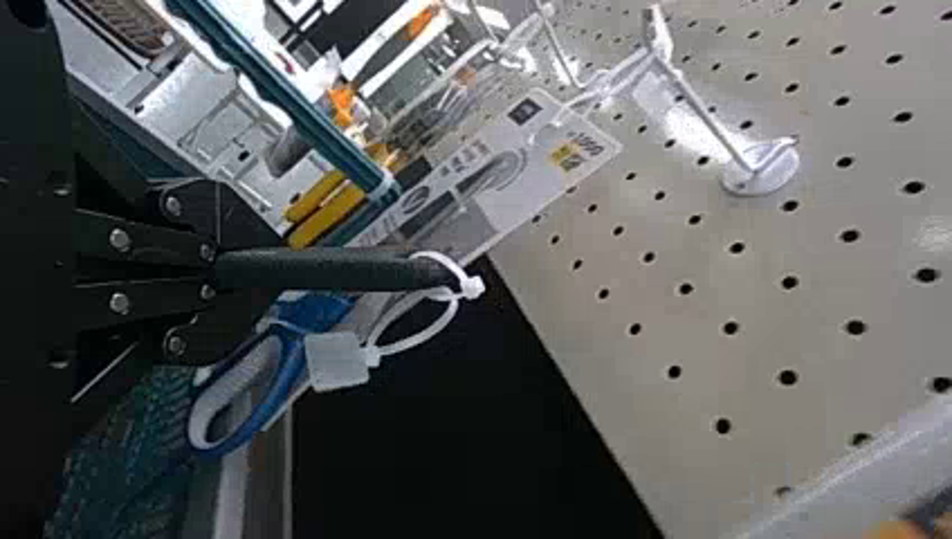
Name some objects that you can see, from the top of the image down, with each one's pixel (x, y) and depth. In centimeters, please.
white pegboard hook: [762, 169]; 23.1 cm
yellow handled tool: [349, 198]; 33.8 cm
beige pegboard: [726, 351]; 19.5 cm

